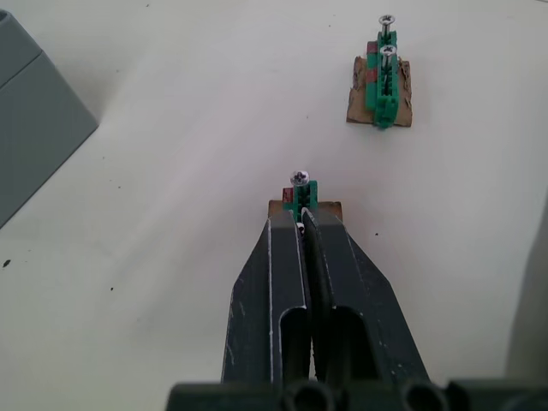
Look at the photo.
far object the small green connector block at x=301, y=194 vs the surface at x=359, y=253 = The small green connector block at x=301, y=194
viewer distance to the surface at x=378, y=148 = 14 cm
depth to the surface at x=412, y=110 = 15 cm
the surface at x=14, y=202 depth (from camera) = 15 cm
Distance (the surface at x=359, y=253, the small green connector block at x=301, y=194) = 5 cm
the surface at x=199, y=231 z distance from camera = 13 cm
